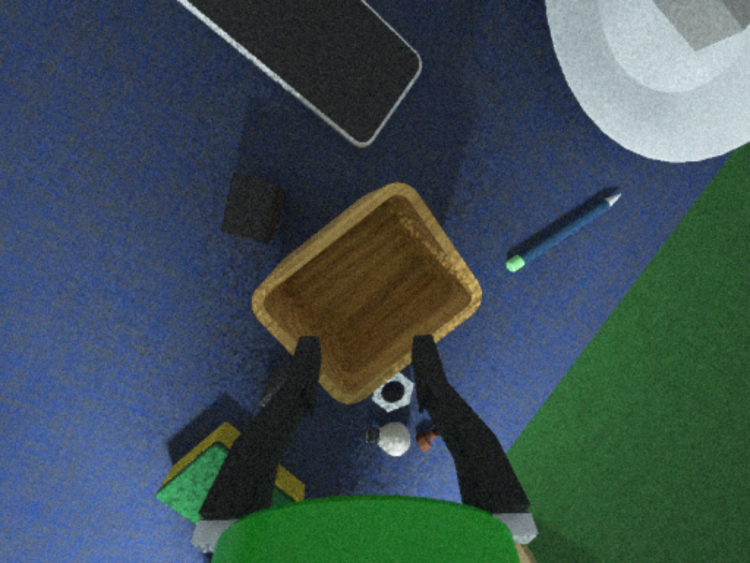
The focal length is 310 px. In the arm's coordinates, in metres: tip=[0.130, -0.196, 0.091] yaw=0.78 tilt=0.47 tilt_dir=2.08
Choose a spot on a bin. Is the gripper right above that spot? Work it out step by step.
Bin: at (369, 291)
Going straight down, the gripper lands at: (350, 296)
Error right in the picture ≈ 0.015 m
Error up in the picture ≈ 0.004 m
Picture right, in the arm's axes = (cos(yaw), sin(yaw)) = (cos(0.78), sin(0.78)) = (0.711, 0.703)
Picture up, in the arm's axes = (-sin(yaw), cos(yaw)) = (-0.703, 0.711)
Move = error right × picture right + error up × picture up = 0.015 × (0.711, 0.703) + 0.004 × (-0.703, 0.711) = (0.008, 0.013) m
Goal = tip + move = (0.130, -0.196) + (0.008, 0.013) = (0.138, -0.183) m
Distance to move = √(0.008² + 0.013²) = 0.015 m
Lined up (within 0.02 m)? 0.015 < 0.02, so yes
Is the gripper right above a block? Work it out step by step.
Block: at (252, 208)
Going straight down, the gripper lands at: (350, 296)
Error right in the picture ≈ -0.061 m
Error up in the picture ≈ 0.068 m
Picture right, in the arm's axes = (cos(yaw), sin(yaw)) = (cos(0.78), sin(0.78)) = (0.711, 0.703)
Picture up, in the arm's axes = (-sin(yaw), cos(yaw)) = (-0.703, 0.711)
Move = error right × picture right + error up × picture up = -0.061 × (0.711, 0.703) + 0.068 × (-0.703, 0.711) = (-0.091, 0.005) m
Goal = tip + move = (0.130, -0.196) + (-0.091, 0.005) = (0.039, -0.191) m
Distance to move = √((-0.091)² + 0.005²) = 0.091 m
Lined up (within 0.02 m)? 0.091 ≥ 0.02, so no
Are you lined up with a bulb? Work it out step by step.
Bulb: at (388, 437)
Going straight down, the gripper lands at: (350, 296)
Error right in the picture ≈ 0.028 m
Error up in the picture ≈ -0.119 m
Picture right, in the arm's axes = (cos(yaw), sin(yaw)) = (cos(0.78), sin(0.78)) = (0.711, 0.703)
Picture up, in the arm's axes = (-sin(yaw), cos(yaw)) = (-0.703, 0.711)
Move = error right × picture right + error up × picture up = 0.028 × (0.711, 0.703) + (-0.119) × (-0.703, 0.711) = (0.104, -0.065) m
Goal = tip + move = (0.130, -0.196) + (0.104, -0.065) = (0.234, -0.261) m
Distance to move = √(0.104² + (-0.065)²) = 0.123 m
Lined up (within 0.02 m)? 0.123 ≥ 0.02, so no
